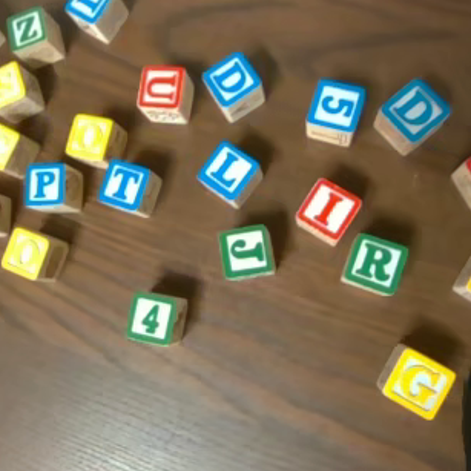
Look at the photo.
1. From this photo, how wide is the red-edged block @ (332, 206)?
3.0 centimeters.
